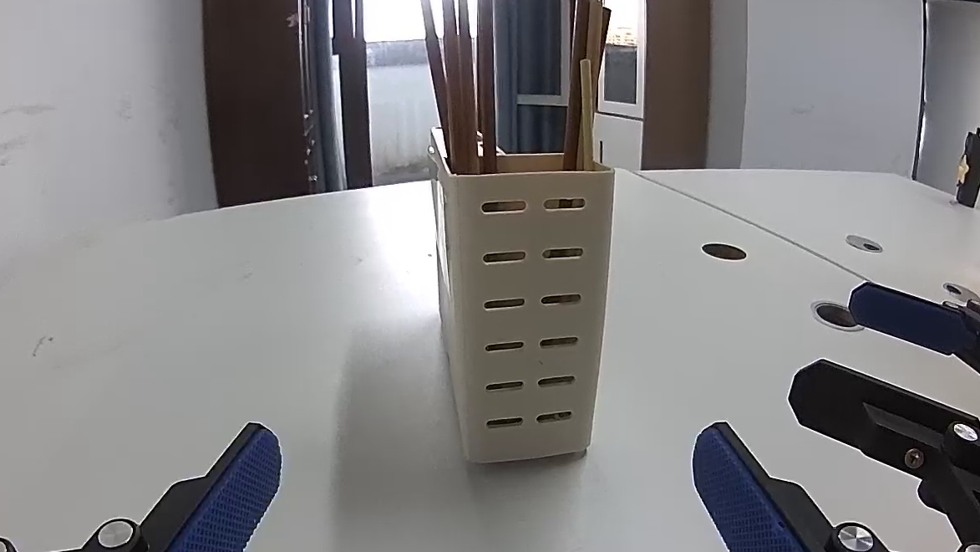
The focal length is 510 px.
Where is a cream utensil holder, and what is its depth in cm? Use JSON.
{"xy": [520, 236], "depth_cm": 22.6}
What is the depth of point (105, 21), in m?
0.916
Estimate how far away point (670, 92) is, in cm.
223.4
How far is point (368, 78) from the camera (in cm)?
309.9
